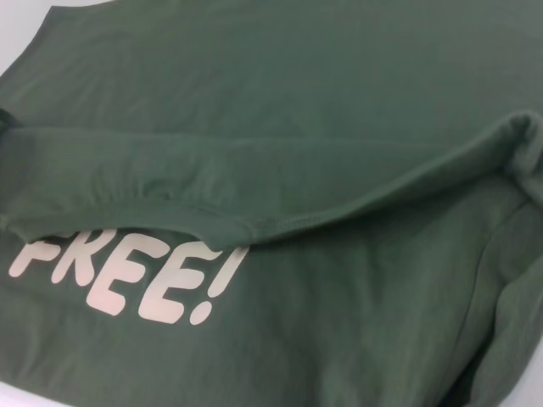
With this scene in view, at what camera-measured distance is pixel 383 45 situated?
14.99 inches

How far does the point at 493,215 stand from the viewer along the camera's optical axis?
25.5 centimetres

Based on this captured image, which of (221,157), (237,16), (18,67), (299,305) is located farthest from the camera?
(18,67)

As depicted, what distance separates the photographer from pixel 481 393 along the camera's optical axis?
0.673ft

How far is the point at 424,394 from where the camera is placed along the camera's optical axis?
0.21m

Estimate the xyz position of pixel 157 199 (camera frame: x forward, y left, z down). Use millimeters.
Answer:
(345, 80, -4)

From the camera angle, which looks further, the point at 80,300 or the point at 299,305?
the point at 80,300

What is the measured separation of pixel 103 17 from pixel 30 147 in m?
0.20

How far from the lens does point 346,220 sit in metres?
0.28

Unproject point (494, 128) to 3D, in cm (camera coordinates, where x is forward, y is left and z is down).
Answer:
(26.3, -11.1, -3.9)

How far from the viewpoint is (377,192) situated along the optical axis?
277 millimetres

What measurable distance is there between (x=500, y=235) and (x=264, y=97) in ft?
0.67

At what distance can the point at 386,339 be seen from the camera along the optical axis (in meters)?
0.23

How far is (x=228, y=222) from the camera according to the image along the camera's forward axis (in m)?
0.31

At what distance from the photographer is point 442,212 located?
0.27 metres

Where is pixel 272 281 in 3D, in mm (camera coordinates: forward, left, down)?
(271, 2, 40)

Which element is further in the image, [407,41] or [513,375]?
[407,41]

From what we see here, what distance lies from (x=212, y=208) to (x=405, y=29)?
200mm

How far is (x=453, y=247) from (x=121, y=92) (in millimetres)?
323

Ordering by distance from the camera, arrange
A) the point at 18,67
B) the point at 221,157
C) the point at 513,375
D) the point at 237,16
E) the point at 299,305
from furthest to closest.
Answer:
1. the point at 18,67
2. the point at 237,16
3. the point at 221,157
4. the point at 299,305
5. the point at 513,375

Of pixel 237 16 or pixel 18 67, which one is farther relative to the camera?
pixel 18 67

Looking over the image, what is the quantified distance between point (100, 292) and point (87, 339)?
0.097 feet

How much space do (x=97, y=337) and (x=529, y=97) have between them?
0.28 metres
